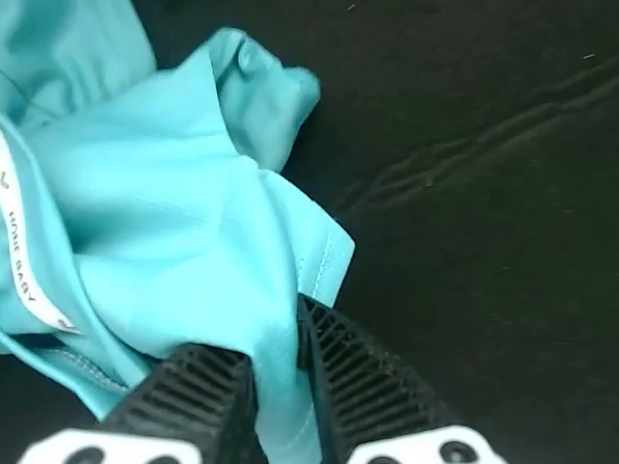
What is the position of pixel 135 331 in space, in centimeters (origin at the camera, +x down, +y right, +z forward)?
(2.5, -4.4, 11.8)

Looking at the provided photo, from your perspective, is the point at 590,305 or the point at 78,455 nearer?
the point at 78,455

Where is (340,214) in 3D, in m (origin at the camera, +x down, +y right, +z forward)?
(-0.008, 0.014, 0.222)

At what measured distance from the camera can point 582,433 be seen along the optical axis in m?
0.227

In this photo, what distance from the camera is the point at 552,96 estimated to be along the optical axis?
215 millimetres

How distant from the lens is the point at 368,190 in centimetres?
22.1

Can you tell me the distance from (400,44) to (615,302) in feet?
0.509

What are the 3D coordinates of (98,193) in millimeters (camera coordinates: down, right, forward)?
(-11, -61, 136)

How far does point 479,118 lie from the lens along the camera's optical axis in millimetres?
217

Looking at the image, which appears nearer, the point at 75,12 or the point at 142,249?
the point at 142,249

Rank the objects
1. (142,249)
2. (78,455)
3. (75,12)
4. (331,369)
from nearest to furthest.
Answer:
1. (78,455)
2. (331,369)
3. (142,249)
4. (75,12)

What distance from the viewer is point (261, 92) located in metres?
0.196

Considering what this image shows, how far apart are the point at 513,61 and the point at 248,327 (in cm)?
17.7

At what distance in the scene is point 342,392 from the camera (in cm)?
9.6

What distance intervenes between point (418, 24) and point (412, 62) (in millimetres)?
17

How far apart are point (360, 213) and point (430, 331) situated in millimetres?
66

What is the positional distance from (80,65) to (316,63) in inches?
3.93

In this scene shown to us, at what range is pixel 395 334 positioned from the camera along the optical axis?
227 millimetres

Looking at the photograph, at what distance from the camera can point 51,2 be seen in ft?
0.600

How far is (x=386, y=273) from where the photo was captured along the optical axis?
0.736 feet

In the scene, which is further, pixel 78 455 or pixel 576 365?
pixel 576 365

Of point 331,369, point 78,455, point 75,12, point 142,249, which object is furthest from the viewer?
point 75,12

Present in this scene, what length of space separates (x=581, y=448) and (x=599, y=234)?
10.4 centimetres
